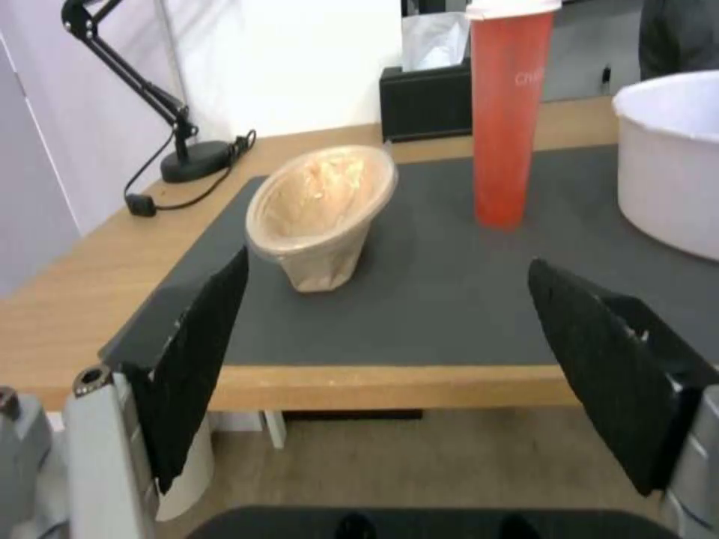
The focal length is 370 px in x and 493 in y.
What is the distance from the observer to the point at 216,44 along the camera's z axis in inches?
33.24

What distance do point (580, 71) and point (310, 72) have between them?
2.474 meters

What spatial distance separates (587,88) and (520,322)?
2.871 metres

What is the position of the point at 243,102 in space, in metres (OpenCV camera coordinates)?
(-0.277, -0.307, 0.884)

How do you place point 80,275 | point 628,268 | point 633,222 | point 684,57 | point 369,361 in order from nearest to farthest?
point 369,361 < point 628,268 < point 633,222 < point 80,275 < point 684,57

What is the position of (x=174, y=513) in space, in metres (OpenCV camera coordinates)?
(-0.516, 0.516, 1.018)

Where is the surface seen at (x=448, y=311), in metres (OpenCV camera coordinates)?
(0.083, 0.028, 0.333)

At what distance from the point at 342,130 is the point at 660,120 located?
58.6 cm

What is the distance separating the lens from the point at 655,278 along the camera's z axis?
1.062 ft

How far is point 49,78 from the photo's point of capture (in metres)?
0.878

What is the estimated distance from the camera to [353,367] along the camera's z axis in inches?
11.94

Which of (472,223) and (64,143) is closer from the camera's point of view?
(472,223)

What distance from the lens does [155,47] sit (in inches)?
32.63

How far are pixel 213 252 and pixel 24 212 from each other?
73.4 cm

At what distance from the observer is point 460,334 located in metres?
0.311

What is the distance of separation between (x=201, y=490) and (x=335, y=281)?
37.93 inches

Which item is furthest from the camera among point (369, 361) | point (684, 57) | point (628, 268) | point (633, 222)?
point (684, 57)

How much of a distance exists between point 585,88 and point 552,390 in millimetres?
2906

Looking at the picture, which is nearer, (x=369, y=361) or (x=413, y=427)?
(x=369, y=361)

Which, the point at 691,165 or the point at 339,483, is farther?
the point at 339,483

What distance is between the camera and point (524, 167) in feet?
1.304

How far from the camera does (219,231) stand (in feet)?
1.707

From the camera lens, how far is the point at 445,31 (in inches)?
27.14
